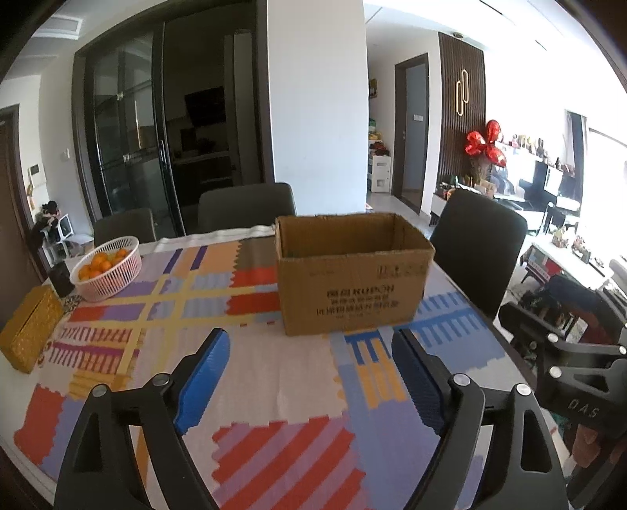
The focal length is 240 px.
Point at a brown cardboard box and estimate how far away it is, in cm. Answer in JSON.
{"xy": [351, 271], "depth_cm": 32.2}
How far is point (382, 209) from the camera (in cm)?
300.0
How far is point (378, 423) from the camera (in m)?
0.254
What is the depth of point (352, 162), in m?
1.418
